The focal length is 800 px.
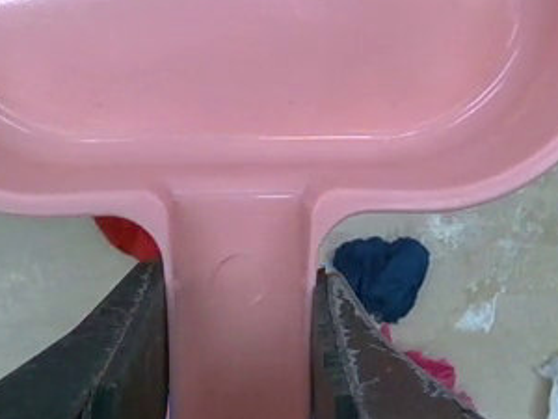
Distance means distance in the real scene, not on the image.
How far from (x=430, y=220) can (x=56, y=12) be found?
0.319 metres

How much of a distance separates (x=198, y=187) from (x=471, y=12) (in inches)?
2.51

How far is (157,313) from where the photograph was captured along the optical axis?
0.399 feet

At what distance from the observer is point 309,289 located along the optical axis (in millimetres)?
136

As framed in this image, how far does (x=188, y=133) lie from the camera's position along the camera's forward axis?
0.522 feet

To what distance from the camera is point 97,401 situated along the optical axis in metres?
0.087

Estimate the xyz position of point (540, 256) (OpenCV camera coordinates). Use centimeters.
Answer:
(14.6, 2.5, 44.8)

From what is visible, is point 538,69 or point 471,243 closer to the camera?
point 538,69

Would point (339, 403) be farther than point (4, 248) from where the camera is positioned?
No

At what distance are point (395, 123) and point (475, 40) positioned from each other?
0.023 meters

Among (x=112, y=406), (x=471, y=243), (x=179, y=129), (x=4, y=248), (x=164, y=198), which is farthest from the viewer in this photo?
(x=471, y=243)

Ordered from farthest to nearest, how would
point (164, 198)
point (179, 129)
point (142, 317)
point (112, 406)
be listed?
point (179, 129) → point (164, 198) → point (142, 317) → point (112, 406)

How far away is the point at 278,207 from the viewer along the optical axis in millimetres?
135

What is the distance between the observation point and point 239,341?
0.450 feet

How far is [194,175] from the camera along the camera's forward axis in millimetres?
144

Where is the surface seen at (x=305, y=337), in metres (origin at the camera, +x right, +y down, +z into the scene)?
(0.005, 0.022, 0.138)

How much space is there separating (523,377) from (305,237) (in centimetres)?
34.0

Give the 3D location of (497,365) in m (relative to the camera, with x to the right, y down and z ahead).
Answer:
(0.118, 0.084, 0.437)

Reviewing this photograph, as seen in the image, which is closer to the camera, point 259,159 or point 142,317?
point 142,317

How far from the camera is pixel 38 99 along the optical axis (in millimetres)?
158

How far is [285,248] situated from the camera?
5.36 inches

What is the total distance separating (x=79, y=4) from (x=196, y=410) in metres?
0.079

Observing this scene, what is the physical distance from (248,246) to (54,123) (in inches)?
2.01
